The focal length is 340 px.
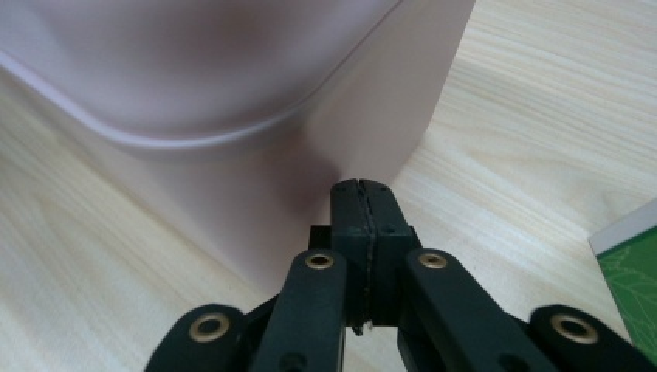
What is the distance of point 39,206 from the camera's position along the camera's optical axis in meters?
0.190

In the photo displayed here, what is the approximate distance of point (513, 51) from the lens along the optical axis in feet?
0.843

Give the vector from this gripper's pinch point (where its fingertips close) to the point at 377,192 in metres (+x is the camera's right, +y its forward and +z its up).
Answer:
(0.006, -0.009, 0.004)

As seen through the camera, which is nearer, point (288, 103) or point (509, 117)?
point (288, 103)

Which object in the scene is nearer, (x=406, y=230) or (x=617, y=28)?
(x=406, y=230)

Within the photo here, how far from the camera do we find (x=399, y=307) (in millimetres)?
80

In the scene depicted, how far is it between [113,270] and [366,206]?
147 mm

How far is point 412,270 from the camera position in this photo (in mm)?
69

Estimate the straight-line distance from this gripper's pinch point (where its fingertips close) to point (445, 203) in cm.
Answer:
9.5

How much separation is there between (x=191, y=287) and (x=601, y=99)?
0.285m

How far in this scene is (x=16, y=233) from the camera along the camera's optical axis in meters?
0.182

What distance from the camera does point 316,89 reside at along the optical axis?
7.0 cm

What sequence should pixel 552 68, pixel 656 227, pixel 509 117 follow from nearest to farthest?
pixel 656 227 < pixel 509 117 < pixel 552 68

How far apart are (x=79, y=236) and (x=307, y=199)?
0.156 meters

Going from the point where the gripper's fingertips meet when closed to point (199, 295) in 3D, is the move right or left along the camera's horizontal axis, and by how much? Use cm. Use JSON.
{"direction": "left", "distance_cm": 7.1}

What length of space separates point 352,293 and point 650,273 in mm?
146

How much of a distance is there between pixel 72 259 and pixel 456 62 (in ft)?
0.899

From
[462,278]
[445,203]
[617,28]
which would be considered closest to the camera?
[462,278]

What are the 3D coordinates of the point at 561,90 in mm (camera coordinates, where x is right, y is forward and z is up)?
(164, 234, 67)

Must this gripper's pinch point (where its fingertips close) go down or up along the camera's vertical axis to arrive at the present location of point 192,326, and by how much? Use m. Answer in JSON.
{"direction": "down", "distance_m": 0.017}

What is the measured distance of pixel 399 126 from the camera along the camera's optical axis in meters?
0.157

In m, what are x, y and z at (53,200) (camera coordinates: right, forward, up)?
(-0.157, 0.192, -0.009)

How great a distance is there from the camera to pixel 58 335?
155 millimetres

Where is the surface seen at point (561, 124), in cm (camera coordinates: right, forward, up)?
(15.2, 21.8, 3.9)

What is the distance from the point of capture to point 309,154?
0.082 m

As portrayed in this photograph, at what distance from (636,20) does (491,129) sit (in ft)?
0.610

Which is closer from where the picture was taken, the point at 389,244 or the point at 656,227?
the point at 389,244
